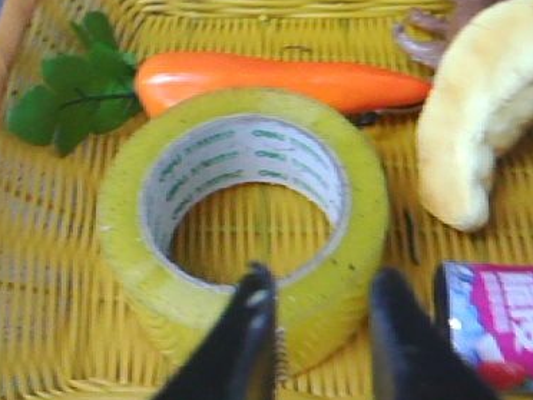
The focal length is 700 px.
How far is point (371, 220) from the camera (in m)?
0.26
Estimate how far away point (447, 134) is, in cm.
31.3
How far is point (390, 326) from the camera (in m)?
0.09
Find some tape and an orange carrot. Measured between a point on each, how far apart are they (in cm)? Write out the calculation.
Tape: at (212, 144), depth ≈ 30.3 cm
Orange carrot: at (171, 76), depth ≈ 33.0 cm
Difference in the image plane ≈ 3.9 cm
Depth difference = 33.0 − 30.3 = 2.7 cm
Total distance = √(difference in the image plane² + depth difference²) = √(3.9² + 2.7²) = 4.7 cm
